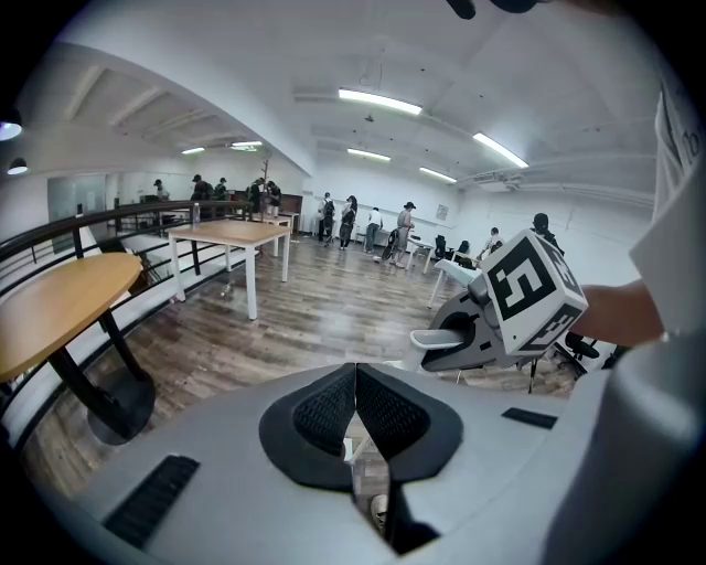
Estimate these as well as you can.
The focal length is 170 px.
Prompt: For point (218,169) and point (244,248), how much farther from the camera is the first (cm)?
Response: 157 cm

Prompt: For point (296,236) and point (328,286), how much farther from the camera is the first (cm)?
Response: 276 cm

Prompt: For point (269,146) and point (210,307), how much farther from the camera is the first (cm)?
Response: 110 cm

Prompt: Tell me the distance from the viewpoint to point (374,173). Report lengths in cm.
Response: 506 cm

